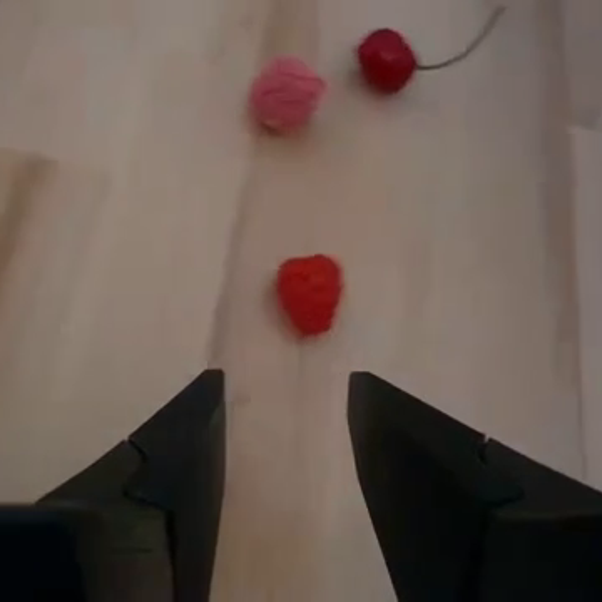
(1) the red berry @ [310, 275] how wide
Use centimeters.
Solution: About 2.1 centimetres.
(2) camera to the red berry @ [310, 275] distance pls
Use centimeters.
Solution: About 18.0 centimetres.
